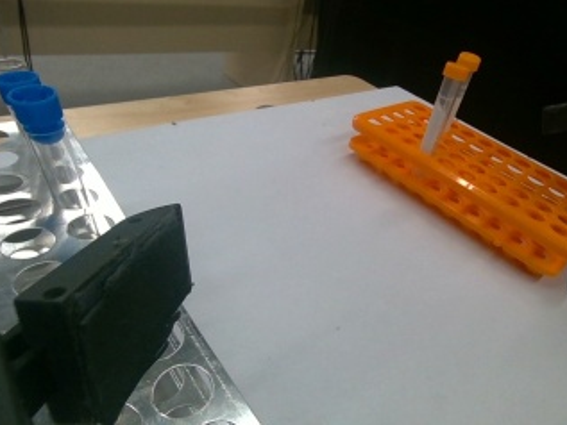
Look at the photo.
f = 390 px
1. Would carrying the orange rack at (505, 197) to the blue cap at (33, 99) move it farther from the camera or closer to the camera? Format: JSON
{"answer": "closer"}
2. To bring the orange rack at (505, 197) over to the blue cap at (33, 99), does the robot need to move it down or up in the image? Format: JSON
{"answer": "up"}
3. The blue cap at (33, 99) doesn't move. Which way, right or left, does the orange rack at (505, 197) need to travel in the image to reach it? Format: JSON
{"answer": "left"}
